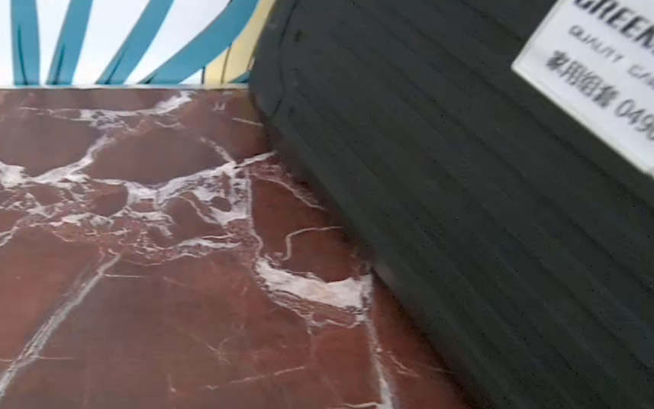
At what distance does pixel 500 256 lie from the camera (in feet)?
0.77

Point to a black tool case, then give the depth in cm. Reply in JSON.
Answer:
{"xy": [594, 278], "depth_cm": 21.1}

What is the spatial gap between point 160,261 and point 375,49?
0.15 metres

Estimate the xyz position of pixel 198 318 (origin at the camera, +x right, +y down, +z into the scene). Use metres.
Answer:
(-0.066, 0.055, 0.258)

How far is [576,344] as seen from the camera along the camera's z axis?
213mm

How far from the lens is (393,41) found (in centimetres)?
27.5

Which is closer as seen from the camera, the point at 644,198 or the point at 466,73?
the point at 644,198

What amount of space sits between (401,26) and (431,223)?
0.09 m

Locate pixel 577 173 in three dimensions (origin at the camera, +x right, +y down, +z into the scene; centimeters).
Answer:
(8.1, -0.7, 21.7)

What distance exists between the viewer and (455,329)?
248 mm

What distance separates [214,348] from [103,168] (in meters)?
0.15

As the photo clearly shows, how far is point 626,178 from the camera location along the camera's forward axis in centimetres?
20.6

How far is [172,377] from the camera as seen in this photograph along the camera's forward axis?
0.753ft

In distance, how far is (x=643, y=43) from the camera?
20.5cm

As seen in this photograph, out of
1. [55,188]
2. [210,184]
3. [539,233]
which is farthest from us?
[210,184]

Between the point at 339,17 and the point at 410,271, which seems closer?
the point at 410,271

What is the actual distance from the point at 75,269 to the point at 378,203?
0.16 metres

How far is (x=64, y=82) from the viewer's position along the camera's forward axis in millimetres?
403
